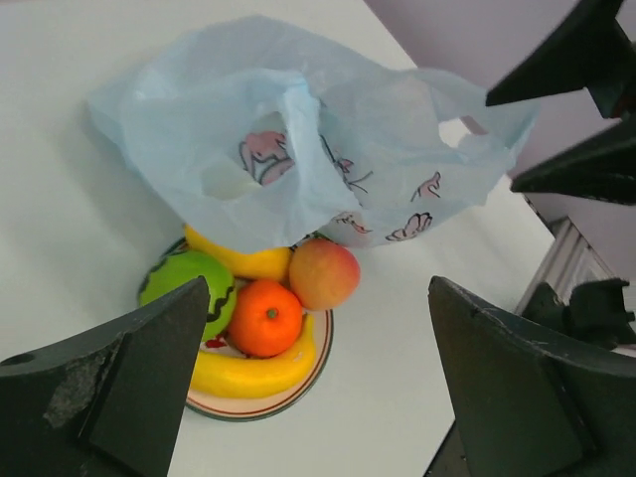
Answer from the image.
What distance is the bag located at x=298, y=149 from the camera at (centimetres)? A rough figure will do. 22 centimetres.
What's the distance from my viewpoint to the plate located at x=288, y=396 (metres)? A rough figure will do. 0.37 metres.
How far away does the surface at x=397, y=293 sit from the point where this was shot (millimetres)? 508 millimetres.
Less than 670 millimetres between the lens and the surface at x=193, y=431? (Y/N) Y.
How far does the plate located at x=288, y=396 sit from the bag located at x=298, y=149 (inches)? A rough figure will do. 10 inches.
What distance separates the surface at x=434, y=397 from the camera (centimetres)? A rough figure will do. 47 centimetres.
